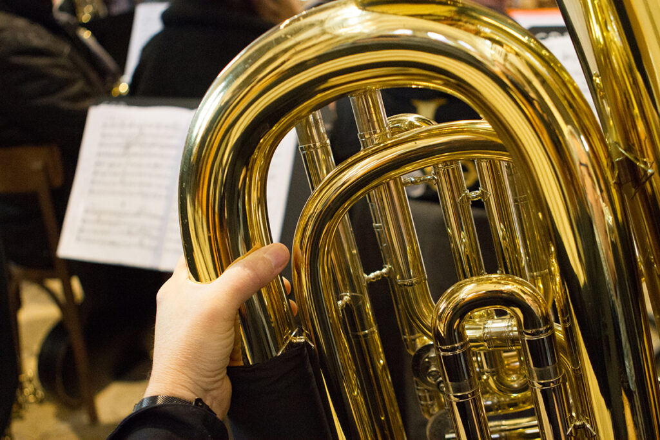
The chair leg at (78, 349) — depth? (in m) 2.038
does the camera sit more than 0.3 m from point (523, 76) yes
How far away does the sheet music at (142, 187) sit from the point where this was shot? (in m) 1.585
